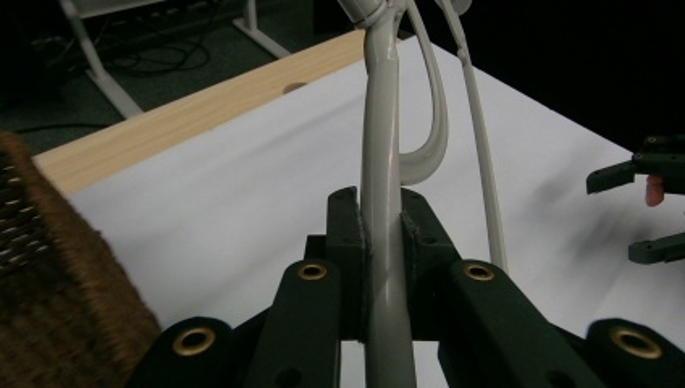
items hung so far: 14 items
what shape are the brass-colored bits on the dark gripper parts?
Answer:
they're round, like little rings.
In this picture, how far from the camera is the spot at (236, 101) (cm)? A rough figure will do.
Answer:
Estimated at 50 cm.
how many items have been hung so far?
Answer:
14 items have been hung so far.
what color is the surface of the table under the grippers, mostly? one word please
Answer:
white
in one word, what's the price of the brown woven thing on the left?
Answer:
unknown
